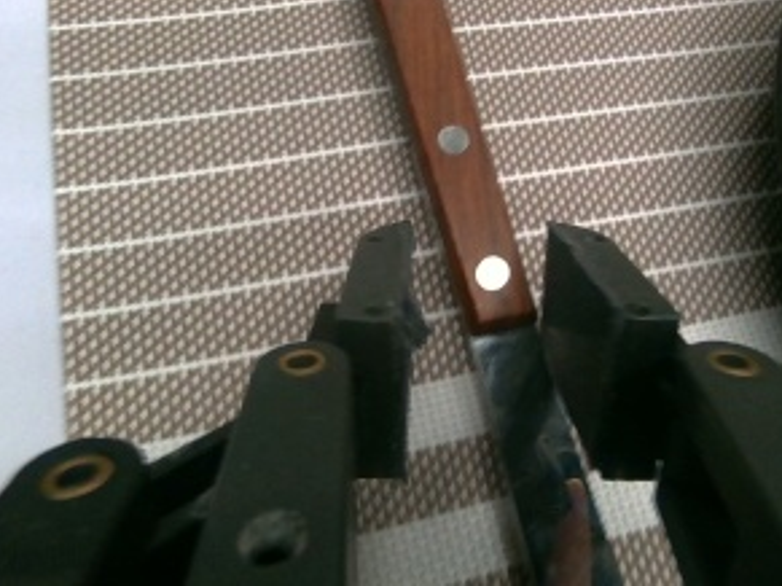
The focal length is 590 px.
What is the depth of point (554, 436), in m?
0.091
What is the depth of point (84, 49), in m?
0.125
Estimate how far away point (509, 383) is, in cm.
9.5
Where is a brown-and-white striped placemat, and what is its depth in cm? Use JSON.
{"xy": [235, 154], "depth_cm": 12.0}
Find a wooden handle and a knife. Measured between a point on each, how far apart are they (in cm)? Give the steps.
Wooden handle: at (455, 165), depth ≈ 10.2 cm
Knife: at (538, 452), depth ≈ 9.1 cm
Offset in the image plane ≈ 4.8 cm
Depth offset = 10.2 - 9.1 = 1.1 cm
Total distance = √(offset in the image plane² + depth offset²) = √(4.8² + 1.1²) = 4.9 cm
